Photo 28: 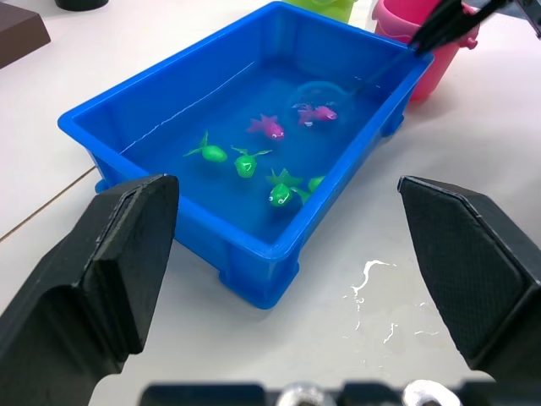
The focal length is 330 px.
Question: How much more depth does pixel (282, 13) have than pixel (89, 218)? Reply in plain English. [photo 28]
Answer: Roughly 0.322 m farther from the camera.

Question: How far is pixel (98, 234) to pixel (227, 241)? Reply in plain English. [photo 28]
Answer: My estimate is 0.125 m.

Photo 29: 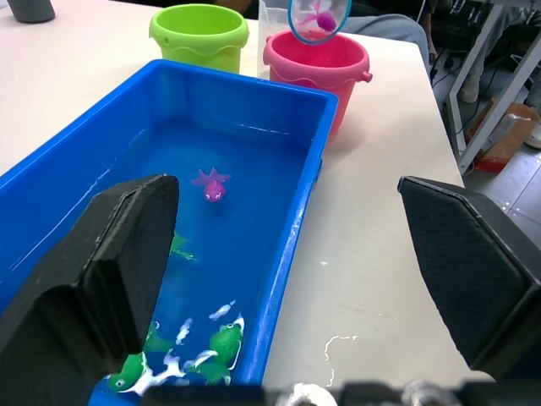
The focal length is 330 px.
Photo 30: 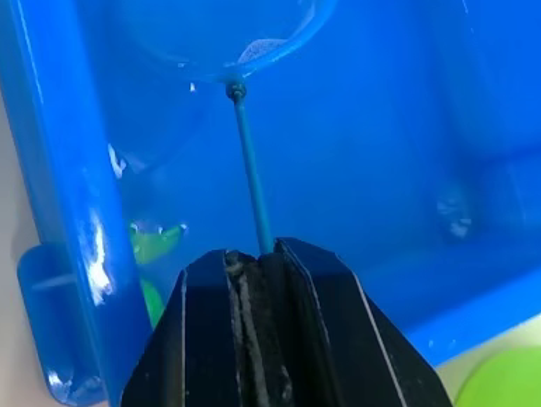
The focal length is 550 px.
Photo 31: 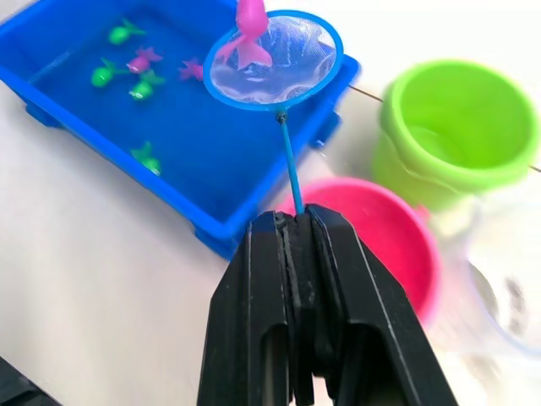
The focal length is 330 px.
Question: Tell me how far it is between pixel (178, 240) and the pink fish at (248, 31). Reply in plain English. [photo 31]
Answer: The distance is about 0.188 m.

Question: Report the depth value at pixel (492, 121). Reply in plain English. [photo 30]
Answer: It's about 0.228 m away.

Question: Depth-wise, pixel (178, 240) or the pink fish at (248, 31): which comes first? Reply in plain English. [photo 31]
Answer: Pretty sure it's the pink fish at (248, 31).

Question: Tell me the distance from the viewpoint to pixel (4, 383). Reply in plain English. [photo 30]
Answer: Looks like 0.150 m.

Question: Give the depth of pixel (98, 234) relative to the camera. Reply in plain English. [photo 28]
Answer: Somewhere near 0.061 m.

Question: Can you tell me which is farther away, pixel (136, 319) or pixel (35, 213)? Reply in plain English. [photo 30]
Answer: Pixel (35, 213) is further.

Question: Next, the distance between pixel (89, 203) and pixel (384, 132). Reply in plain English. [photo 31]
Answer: Looks like 0.269 m.

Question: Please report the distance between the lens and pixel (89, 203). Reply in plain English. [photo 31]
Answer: Maybe 0.310 m.

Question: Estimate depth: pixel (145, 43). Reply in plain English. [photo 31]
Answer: 0.369 m or so.

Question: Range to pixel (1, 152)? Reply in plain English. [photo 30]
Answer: It's about 0.160 m away.

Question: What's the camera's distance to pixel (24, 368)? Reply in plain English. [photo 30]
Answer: The depth is 0.153 m.

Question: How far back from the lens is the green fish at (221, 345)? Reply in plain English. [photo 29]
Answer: Looks like 0.204 m.

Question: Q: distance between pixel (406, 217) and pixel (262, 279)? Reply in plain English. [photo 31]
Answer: Best guess: 0.195 m.

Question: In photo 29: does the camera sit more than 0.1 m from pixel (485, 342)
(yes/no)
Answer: no

